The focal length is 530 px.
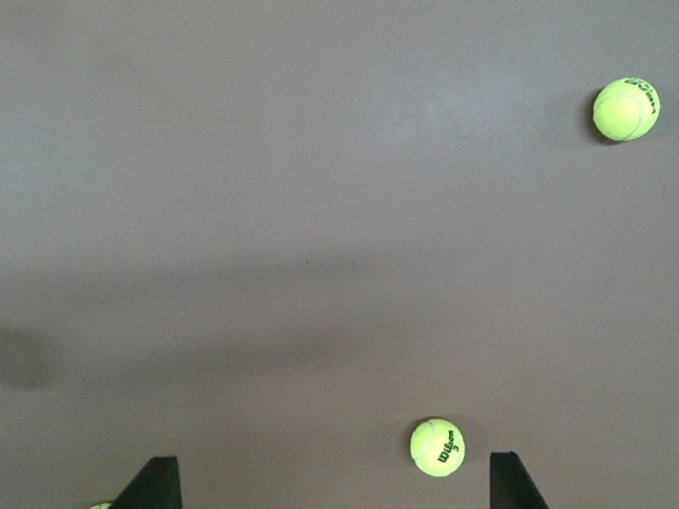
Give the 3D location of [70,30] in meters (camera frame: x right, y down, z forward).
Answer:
(-0.310, -0.258, 0.630)

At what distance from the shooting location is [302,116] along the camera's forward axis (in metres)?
0.62

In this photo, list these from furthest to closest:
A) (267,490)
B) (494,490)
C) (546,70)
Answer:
1. (267,490)
2. (546,70)
3. (494,490)

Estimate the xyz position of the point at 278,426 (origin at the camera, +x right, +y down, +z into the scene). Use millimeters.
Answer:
(-79, 225, 685)

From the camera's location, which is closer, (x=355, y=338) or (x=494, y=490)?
(x=494, y=490)

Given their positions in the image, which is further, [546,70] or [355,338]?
[355,338]

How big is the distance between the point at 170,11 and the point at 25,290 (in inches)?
15.34

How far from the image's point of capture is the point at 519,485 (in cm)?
12.5

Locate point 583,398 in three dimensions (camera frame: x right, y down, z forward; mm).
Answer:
(307, 181, 640)

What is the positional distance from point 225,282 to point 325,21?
32.9cm

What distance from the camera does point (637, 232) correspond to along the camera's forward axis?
603mm

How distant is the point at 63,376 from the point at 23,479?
0.17 metres

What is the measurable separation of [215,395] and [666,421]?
0.58 metres

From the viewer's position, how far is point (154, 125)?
63.8cm

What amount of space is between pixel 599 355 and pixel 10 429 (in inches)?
30.60

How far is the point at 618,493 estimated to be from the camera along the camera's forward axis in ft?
2.15

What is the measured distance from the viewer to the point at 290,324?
662mm

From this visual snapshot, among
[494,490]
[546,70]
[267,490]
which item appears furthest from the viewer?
[267,490]

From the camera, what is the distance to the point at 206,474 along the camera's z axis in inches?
27.77

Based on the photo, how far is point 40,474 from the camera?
0.73 metres

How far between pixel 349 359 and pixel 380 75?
0.34m

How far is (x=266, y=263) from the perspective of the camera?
0.65m
